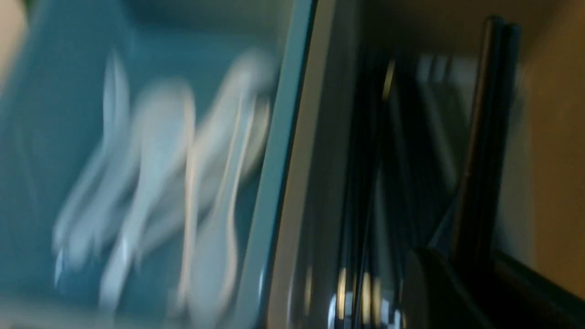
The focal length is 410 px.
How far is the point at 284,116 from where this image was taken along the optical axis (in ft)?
0.954

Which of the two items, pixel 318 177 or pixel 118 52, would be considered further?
pixel 118 52

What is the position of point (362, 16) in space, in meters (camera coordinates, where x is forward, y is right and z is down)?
(0.386, 0.057, -0.145)

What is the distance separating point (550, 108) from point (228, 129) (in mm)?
275

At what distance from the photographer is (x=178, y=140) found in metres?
0.364

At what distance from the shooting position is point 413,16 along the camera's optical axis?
1.253ft

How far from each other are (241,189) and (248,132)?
1.96 inches

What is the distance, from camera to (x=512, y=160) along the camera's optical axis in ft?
1.190

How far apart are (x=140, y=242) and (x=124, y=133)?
98 millimetres

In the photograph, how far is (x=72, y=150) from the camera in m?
0.377

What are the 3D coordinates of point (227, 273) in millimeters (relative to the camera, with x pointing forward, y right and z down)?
(337, -60, 82)

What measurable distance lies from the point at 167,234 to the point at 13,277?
0.119 m

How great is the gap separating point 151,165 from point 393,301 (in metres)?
0.227

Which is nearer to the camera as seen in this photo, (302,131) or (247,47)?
(302,131)

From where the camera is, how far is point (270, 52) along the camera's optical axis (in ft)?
1.324

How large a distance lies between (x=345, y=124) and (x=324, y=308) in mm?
152

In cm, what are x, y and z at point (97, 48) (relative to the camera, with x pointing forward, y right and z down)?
(38.7, -19.0, -11.5)

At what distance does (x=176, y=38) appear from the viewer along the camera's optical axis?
0.418 m

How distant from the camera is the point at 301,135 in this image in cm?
28.6

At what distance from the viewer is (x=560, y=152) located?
0.332 m
